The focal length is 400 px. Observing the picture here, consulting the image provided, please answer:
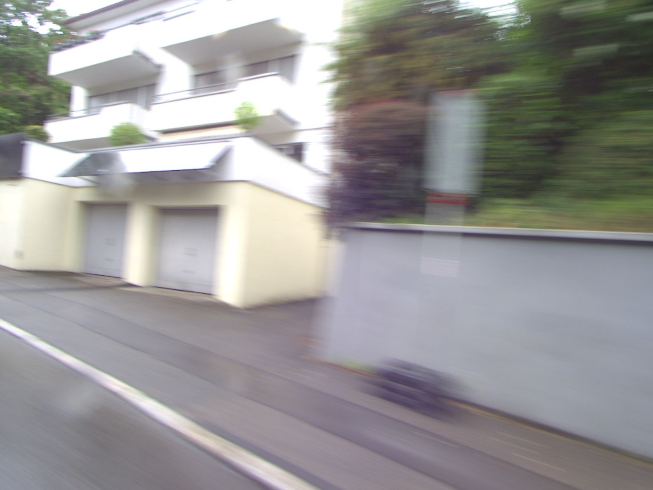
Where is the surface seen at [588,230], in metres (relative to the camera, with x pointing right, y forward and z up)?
(2.56, 4.04, 0.14)

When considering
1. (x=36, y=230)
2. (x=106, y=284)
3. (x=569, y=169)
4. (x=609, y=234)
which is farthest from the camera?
(x=36, y=230)

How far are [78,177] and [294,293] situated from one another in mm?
7381

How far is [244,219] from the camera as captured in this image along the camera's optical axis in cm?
874

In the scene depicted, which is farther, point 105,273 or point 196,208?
point 105,273

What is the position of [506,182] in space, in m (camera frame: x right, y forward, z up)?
(2.15, 4.92, 0.72)

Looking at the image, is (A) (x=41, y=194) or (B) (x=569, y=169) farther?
(A) (x=41, y=194)

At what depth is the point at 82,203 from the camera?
11.6m

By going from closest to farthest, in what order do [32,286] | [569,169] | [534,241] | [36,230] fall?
[534,241]
[569,169]
[32,286]
[36,230]

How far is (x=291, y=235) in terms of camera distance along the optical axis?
10523 mm

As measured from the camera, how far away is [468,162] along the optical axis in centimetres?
410

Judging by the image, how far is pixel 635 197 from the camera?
13.2 ft

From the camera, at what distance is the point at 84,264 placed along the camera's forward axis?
457 inches

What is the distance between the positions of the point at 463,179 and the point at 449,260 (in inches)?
34.4

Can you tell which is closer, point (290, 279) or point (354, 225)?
point (354, 225)

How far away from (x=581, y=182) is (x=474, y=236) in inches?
53.7

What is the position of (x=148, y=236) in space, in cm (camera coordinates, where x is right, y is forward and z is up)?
(-454, 1013, 20)

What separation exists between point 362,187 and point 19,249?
9906 millimetres

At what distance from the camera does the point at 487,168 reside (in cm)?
497

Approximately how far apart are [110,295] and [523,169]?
7.78 metres

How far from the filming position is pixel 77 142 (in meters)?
15.6

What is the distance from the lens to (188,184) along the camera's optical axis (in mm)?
9543

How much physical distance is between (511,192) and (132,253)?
9.01 metres
